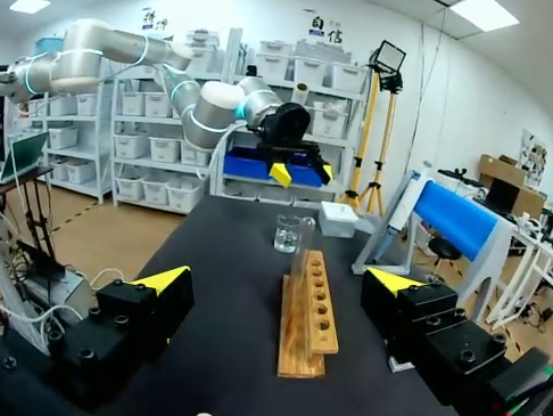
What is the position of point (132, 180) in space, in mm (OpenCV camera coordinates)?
(-1417, -241, 2050)

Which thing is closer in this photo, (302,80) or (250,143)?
(302,80)

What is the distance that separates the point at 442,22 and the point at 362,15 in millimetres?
1005

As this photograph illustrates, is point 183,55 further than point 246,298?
Yes

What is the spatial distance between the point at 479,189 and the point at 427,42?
71.16 inches

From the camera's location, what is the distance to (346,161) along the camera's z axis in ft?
7.848

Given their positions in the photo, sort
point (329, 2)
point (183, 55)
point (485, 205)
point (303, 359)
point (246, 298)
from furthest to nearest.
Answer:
point (329, 2) → point (485, 205) → point (183, 55) → point (246, 298) → point (303, 359)

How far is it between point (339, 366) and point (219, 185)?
6.320 ft

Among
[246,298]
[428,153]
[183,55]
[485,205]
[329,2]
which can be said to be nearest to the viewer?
[246,298]

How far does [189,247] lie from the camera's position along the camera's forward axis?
56.9 centimetres

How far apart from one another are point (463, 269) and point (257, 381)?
260.0 cm

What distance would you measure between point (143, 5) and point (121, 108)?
4.848 feet

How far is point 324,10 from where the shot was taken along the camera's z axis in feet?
6.168

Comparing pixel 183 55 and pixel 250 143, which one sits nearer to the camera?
pixel 183 55

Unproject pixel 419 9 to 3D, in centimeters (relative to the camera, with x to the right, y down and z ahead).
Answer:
(157.1, -210.8, 157.3)

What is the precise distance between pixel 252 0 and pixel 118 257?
2782 millimetres

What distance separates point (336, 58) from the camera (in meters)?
2.082

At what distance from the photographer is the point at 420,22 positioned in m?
1.816

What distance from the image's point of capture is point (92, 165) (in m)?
2.359

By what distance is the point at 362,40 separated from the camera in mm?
1988

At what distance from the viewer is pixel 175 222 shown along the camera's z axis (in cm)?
216.0

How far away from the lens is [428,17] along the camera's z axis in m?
1.653

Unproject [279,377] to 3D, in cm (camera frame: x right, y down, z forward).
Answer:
(0.3, 24.8, 28.6)
